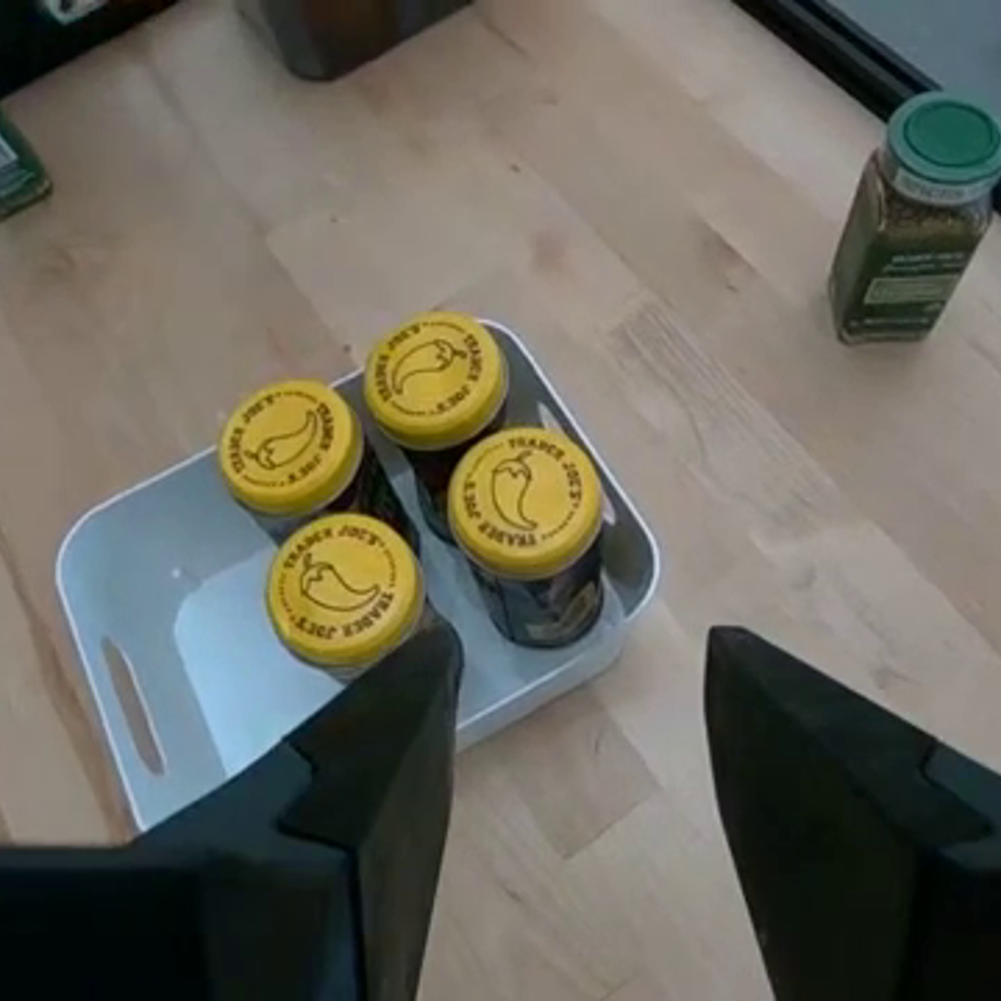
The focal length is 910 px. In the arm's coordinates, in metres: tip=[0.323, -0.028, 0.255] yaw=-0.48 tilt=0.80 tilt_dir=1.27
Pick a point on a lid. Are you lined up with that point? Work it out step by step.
Lid: at (437, 387)
Going straight down, the gripper lands at: (646, 837)
Offset right in the picture ≈ -0.058 m
Offset up in the picture ≈ 0.135 m
Picture right, in the arm's axes = (cos(yaw), sin(yaw)) = (cos(-0.48), sin(-0.48)) = (0.887, -0.462)
Picture up, in the arm's axes = (-sin(yaw), cos(yaw)) = (0.462, 0.887)
Move = offset right * picture right + offset up * picture up = -0.058 * (0.887, -0.462) + 0.135 * (0.462, 0.887) = (0.011, 0.147) m
Target = tip + move = (0.323, -0.028) + (0.011, 0.147) = (0.334, 0.119) m
Distance to move = sqrt(0.011^2 + 0.147^2) = 0.147 m
Lined up (within 0.02 m)? 0.147 >= 0.02, so no
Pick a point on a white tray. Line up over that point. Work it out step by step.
White tray: at (196, 677)
Going straight down, the gripper lands at: (646, 837)
Offset right in the picture ≈ -0.189 m
Offset up in the picture ≈ 0.067 m
Picture right, in the arm's axes = (cos(yaw), sin(yaw)) = (cos(-0.48), sin(-0.48)) = (0.887, -0.462)
Picture up, in the arm's axes = (-sin(yaw), cos(yaw)) = (0.462, 0.887)
Move = offset right * picture right + offset up * picture up = -0.189 * (0.887, -0.462) + 0.067 * (0.462, 0.887) = (-0.137, 0.147) m
Target = tip + move = (0.323, -0.028) + (-0.137, 0.147) = (0.186, 0.119) m
Distance to move = sqrt((-0.137)^2 + 0.147^2) = 0.201 m
Lined up before the move (within 0.02 m)? 0.201 >= 0.02, so no
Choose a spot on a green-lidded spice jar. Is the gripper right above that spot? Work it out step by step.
Green-lidded spice jar: at (918, 218)
Going straight down, the gripper lands at: (646, 837)
Offset right in the picture ≈ 0.119 m
Offset up in the picture ≈ 0.215 m
Picture right, in the arm's axes = (cos(yaw), sin(yaw)) = (cos(-0.48), sin(-0.48)) = (0.887, -0.462)
Picture up, in the arm's axes = (-sin(yaw), cos(yaw)) = (0.462, 0.887)
Move = offset right * picture right + offset up * picture up = 0.119 * (0.887, -0.462) + 0.215 * (0.462, 0.887) = (0.205, 0.136) m
Target = tip + move = (0.323, -0.028) + (0.205, 0.136) = (0.528, 0.108) m
Distance to move = sqrt(0.205^2 + 0.136^2) = 0.246 m
Lined up (within 0.02 m)? 0.246 >= 0.02, so no
